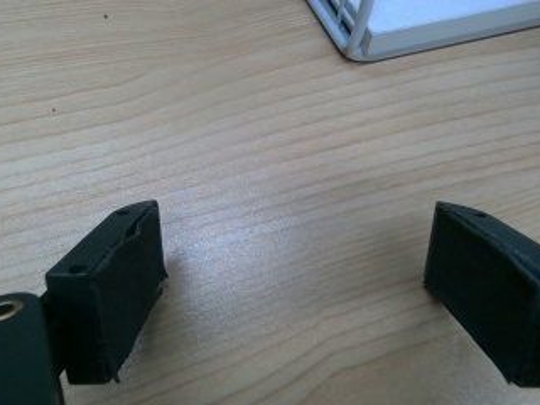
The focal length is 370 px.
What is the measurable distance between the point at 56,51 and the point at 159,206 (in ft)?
0.292

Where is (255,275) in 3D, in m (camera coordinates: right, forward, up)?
(-0.004, 0.105, -0.021)

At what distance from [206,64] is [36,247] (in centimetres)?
9.0

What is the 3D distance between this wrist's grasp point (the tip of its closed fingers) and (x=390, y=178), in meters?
0.038

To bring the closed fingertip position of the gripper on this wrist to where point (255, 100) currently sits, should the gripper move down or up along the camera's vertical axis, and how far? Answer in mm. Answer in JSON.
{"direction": "up", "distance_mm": 46}

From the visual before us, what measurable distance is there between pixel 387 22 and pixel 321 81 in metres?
0.032

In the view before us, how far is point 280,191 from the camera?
0.118 meters

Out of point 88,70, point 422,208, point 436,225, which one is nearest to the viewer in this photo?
point 436,225

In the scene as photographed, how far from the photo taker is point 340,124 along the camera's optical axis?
13.3 centimetres

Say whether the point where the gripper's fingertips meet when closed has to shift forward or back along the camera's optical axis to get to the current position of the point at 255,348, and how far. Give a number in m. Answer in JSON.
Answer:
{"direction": "back", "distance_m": 0.018}

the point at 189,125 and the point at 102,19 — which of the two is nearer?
the point at 189,125

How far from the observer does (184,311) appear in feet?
0.326

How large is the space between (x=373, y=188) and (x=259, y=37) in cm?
8.2

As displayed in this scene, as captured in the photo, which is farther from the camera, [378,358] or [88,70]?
[88,70]

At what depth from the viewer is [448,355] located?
0.096 m

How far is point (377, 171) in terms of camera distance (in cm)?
12.3

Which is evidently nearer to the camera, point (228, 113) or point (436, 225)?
point (436, 225)

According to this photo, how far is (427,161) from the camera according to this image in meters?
0.126

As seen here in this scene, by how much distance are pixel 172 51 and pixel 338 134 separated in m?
0.077

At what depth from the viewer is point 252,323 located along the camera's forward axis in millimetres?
99

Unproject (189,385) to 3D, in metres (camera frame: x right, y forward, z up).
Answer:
(-0.020, 0.091, -0.046)

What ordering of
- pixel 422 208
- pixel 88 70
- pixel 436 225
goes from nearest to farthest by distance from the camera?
pixel 436 225, pixel 422 208, pixel 88 70

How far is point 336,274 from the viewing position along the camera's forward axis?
0.347 feet

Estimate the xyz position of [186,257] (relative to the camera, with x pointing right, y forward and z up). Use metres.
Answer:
(-0.025, 0.107, -0.016)

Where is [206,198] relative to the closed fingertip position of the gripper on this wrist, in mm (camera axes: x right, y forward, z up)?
(-26, 3, 9)

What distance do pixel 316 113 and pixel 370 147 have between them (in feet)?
0.076

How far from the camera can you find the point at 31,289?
10.0cm
